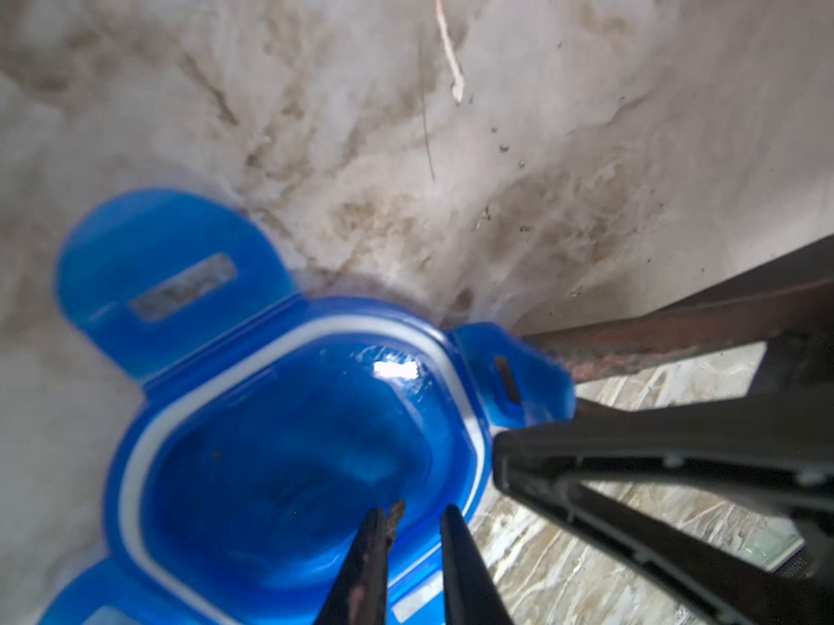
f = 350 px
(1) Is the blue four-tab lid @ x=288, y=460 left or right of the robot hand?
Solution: left
